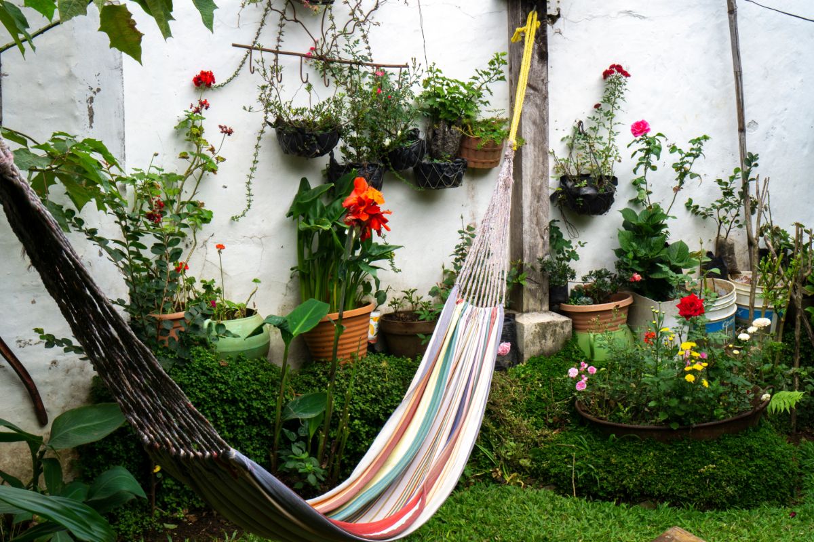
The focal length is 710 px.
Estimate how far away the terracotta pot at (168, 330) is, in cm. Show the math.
Endpoints: (150, 316), (184, 316)
Actual size ≈ 11.8 cm
Apparent size = 184 − 150 = 34 px
Distance = focal length × actual size ÷ apparent size = 710 × 11.8 ÷ 34 = 246.4 cm
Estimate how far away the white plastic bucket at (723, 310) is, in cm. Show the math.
Endpoints: (721, 279), (720, 332)
Actual size ≈ 27.7 cm
Apparent size = √((721 − 720)² + (332 − 279)²) = 53 px
Distance = focal length × actual size ÷ apparent size = 710 × 27.7 ÷ 53 = 371.1 cm
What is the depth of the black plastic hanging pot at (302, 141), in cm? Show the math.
Endpoints: (272, 126), (340, 134)
Actual size ≈ 29.1 cm
Apparent size = √((340 − 272)² + (134 − 126)²) = 68 px
Distance = focal length × actual size ÷ apparent size = 710 × 29.1 ÷ 68 = 303.8 cm
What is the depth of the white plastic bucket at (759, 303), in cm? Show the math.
Endpoints: (748, 271), (747, 325)
Actual size ≈ 29.9 cm
Apparent size = √((748 − 747)² + (325 − 271)²) = 54 px
Distance = focal length × actual size ÷ apparent size = 710 × 29.9 ÷ 54 = 393.1 cm
